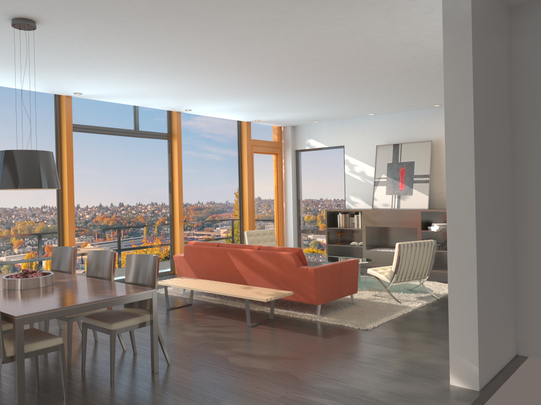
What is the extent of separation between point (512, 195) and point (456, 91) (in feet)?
4.24

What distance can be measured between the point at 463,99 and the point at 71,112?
629 centimetres

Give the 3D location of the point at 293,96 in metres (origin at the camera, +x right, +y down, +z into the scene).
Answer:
(0.39, -1.78, 8.27)

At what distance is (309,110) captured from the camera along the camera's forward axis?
9.74 metres

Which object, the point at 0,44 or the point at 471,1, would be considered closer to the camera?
the point at 471,1

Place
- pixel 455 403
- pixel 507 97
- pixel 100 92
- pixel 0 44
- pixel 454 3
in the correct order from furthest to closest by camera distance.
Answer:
pixel 100 92 > pixel 0 44 > pixel 507 97 > pixel 454 3 > pixel 455 403

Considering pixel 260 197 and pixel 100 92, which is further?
pixel 260 197

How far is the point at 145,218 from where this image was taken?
921 cm

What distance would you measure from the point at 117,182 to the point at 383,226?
5097mm

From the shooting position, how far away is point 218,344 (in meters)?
5.03

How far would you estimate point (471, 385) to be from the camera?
3.74 m

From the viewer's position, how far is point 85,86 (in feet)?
23.8

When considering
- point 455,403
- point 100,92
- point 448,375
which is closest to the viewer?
point 455,403

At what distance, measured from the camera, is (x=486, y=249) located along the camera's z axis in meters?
3.86

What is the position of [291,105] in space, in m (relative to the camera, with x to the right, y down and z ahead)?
(0.39, -1.80, 9.15)

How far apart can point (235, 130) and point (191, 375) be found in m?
7.50

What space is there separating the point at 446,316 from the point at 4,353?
4.68m

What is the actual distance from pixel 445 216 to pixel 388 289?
2.84 meters

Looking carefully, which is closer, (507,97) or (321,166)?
(507,97)

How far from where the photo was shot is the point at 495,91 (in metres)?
4.09

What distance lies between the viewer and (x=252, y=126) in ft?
37.2

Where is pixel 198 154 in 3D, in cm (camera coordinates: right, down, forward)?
(-148, -100, 1021)

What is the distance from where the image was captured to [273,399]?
3.65m
